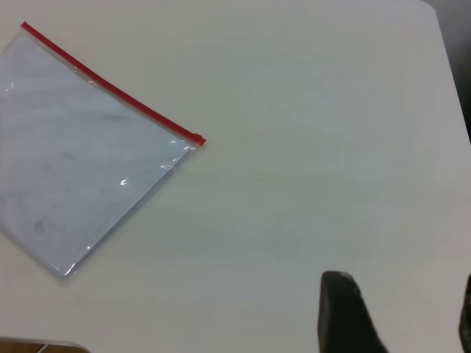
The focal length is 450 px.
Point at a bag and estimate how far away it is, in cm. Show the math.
Position in the image: (80, 155)
Edge pixels: (12, 237), (111, 84)
Span in pixels = √((111 − 12)² + (237 − 84)²) = 182 px
Physical span ≈ 24.0 cm
Distance = focal length × physical span / span in pixels = 450 × 24.0 / 182 = 59.3 cm
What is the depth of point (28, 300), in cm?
47.3
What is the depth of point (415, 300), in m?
0.472
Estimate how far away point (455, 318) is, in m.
0.462
